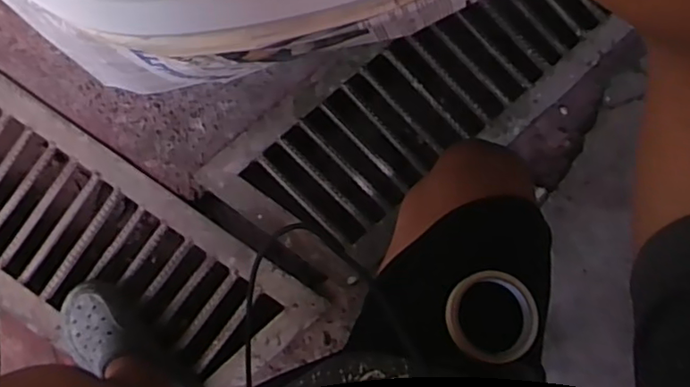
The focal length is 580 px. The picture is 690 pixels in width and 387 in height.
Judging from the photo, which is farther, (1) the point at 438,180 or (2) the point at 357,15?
(1) the point at 438,180

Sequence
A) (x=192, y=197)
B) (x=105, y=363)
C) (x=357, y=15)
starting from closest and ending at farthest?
(x=357, y=15), (x=105, y=363), (x=192, y=197)

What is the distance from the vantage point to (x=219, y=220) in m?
1.005

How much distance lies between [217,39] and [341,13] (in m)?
0.106

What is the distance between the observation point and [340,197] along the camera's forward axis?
3.306ft

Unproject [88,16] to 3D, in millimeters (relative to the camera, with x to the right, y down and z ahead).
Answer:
(-207, -143, 469)

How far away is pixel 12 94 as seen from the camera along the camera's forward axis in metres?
1.005

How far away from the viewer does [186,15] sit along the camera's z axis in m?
0.470

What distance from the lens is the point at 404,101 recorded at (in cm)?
102.2

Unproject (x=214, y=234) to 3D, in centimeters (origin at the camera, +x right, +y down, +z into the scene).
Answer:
(-22.3, 7.0, 99.7)

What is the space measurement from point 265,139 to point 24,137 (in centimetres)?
43.6

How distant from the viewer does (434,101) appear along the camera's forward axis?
101.3 centimetres

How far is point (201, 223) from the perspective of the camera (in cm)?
99.5

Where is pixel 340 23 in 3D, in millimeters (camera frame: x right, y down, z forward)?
(-3, -141, 484)

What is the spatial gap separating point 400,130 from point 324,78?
0.530 feet

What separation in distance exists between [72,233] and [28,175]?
0.128m

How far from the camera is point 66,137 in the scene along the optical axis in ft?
3.262

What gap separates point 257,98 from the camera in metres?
1.009

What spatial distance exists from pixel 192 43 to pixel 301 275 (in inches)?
22.60

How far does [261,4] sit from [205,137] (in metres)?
0.575

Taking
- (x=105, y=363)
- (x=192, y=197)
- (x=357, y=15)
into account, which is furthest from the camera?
(x=192, y=197)

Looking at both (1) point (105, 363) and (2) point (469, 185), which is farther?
(1) point (105, 363)
